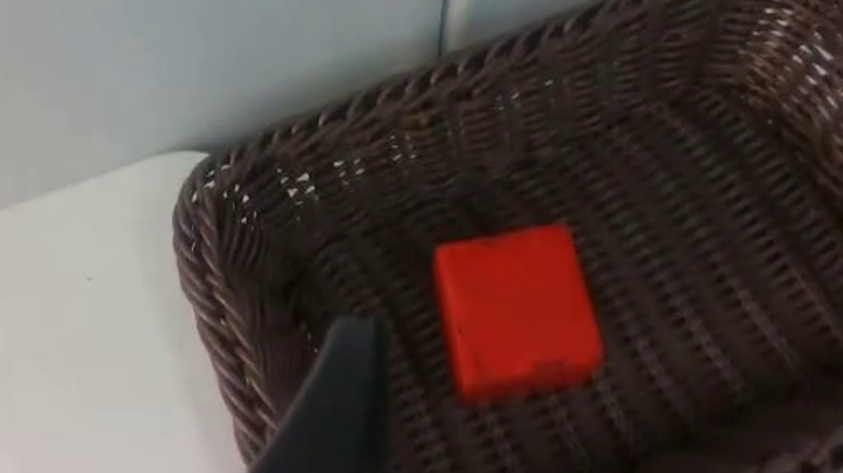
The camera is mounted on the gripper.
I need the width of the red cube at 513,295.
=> 5.1 cm
